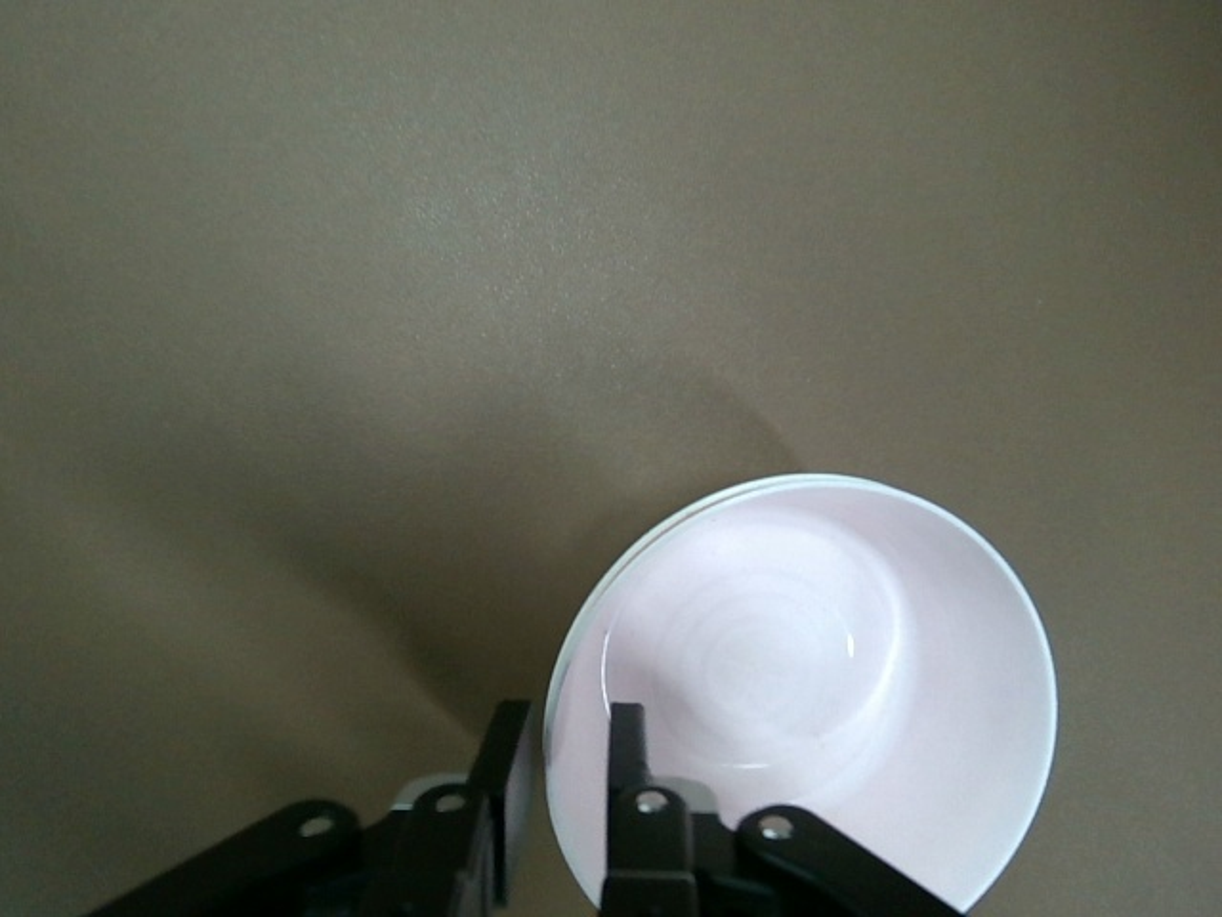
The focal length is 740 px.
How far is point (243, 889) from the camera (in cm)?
9.5
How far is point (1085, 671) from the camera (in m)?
0.224
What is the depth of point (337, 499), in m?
0.188
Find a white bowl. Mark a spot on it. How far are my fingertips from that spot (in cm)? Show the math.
Where the fingertips would meet: at (570, 746), depth ≈ 16.4 cm
White bowl: at (833, 654), depth ≈ 19.8 cm
Ahead = object depth − fingertip depth = 19.8 − 16.4 = 3.4 cm
Right of the fingertips ≈ 6.8 cm
Down from the fingertips ≈ -1.2 cm
Total distance = √(ahead² + right² + down²) = √(3.4² + 6.8² + (-1.2)²) = 7.7 cm
